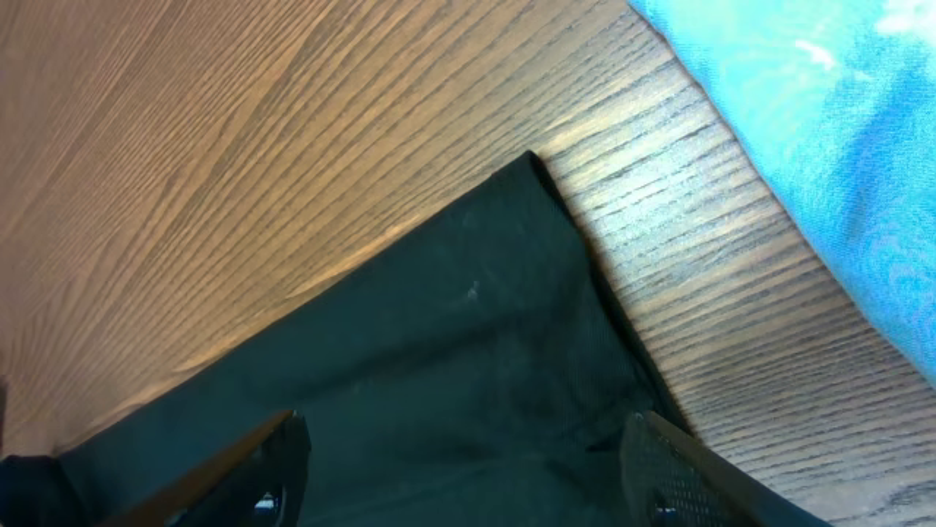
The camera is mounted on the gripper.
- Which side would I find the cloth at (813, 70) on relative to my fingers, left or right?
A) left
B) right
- B)
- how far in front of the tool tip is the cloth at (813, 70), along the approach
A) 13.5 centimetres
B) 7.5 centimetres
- B)
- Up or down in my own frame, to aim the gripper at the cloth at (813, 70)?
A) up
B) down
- A)
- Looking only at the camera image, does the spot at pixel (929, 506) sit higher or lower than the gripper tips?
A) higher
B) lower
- B)
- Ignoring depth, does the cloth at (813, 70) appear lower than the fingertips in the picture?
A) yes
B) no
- B)
